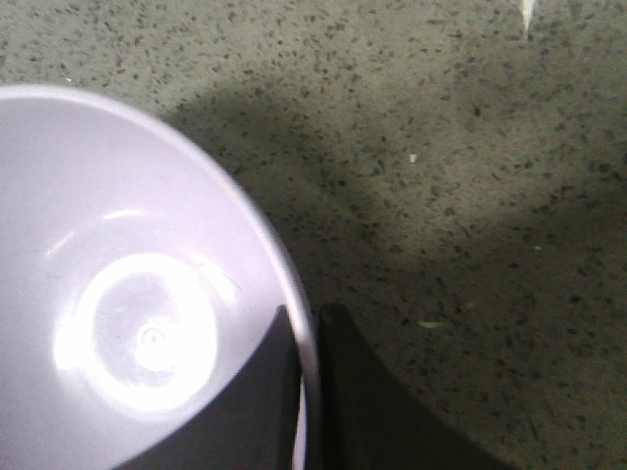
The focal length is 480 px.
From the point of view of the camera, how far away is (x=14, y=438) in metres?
0.152

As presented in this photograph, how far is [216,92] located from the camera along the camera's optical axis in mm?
166

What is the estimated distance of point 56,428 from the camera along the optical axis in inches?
6.19

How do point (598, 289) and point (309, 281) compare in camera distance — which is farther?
point (309, 281)

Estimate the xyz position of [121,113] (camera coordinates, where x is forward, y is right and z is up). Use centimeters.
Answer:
(11.2, -4.4, 2.4)

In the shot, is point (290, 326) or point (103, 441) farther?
point (103, 441)

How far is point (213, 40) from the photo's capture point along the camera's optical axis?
0.166 m

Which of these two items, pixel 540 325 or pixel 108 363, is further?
pixel 108 363

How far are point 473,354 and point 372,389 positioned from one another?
6.4cm

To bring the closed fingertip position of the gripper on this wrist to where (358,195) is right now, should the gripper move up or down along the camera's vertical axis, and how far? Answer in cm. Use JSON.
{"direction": "up", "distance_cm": 3.7}

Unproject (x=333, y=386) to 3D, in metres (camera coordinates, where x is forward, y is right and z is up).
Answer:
(0.084, 0.004, -0.029)

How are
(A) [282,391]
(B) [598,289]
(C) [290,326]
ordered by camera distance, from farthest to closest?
(B) [598,289]
(C) [290,326]
(A) [282,391]

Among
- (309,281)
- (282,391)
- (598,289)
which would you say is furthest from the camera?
(309,281)

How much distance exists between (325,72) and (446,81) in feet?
0.122

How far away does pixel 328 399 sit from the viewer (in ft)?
0.297

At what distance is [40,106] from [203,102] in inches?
2.25

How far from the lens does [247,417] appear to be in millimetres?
70

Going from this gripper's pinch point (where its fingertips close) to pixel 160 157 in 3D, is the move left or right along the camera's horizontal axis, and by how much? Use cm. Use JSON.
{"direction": "left", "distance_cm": 4.4}

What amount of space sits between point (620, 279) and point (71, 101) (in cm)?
14.4

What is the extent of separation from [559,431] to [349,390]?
7.9 cm

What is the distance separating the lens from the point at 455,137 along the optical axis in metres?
0.143

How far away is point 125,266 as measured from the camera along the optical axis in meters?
0.167

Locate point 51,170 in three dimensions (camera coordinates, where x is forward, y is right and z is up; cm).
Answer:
(14.7, -7.9, 1.4)

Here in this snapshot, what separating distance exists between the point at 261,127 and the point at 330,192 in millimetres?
33

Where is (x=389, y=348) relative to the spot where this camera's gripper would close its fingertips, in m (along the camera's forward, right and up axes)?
(0.019, 0.022, -0.008)

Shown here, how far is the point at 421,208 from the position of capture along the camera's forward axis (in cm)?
14.3

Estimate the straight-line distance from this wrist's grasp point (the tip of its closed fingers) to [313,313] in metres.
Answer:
0.030
